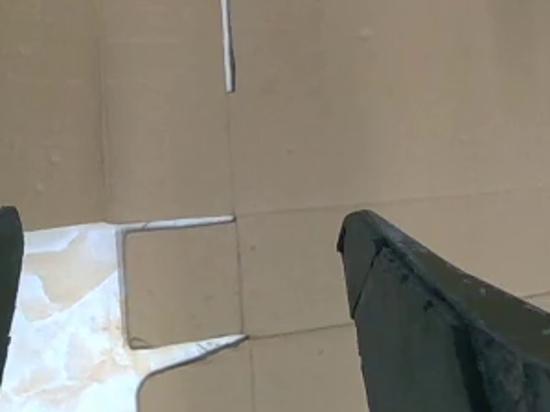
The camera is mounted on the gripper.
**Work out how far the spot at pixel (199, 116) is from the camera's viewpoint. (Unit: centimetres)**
34.4 cm

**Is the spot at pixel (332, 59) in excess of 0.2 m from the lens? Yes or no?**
Yes

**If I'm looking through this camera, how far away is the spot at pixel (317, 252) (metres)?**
0.376 m

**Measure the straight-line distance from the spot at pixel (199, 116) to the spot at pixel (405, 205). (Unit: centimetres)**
12.6 cm

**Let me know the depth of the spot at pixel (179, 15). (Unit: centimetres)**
33.6 cm

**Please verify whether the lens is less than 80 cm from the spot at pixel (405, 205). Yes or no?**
Yes

